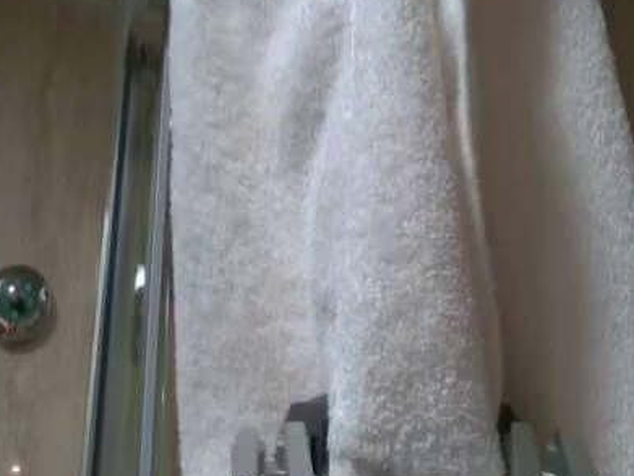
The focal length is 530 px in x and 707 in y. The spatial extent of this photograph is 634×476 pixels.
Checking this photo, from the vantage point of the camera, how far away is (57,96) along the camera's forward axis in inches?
33.52

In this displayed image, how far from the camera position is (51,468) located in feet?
2.33

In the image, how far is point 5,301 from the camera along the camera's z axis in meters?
0.73

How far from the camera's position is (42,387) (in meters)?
0.73

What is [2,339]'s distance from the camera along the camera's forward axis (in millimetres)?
731

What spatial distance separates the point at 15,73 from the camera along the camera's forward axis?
33.18 inches

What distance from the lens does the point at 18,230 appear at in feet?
2.55

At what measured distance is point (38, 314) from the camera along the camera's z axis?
29.31 inches
